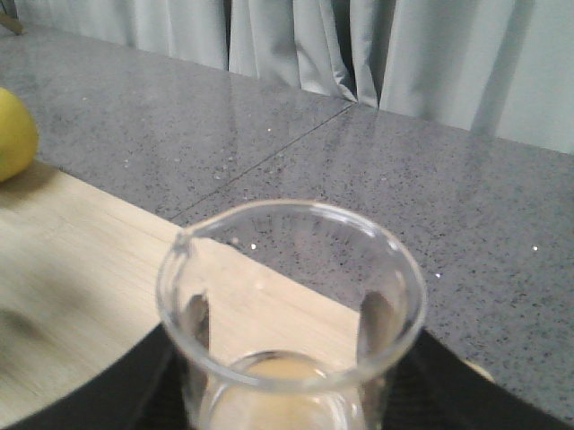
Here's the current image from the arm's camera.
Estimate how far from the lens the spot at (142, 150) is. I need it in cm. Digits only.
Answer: 39.3
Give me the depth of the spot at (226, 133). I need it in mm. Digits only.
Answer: 434
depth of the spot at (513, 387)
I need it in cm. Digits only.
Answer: 20.6
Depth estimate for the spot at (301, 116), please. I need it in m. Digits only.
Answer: 0.487
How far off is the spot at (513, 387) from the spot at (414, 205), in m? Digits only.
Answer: 0.157
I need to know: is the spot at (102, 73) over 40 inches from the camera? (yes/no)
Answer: No.
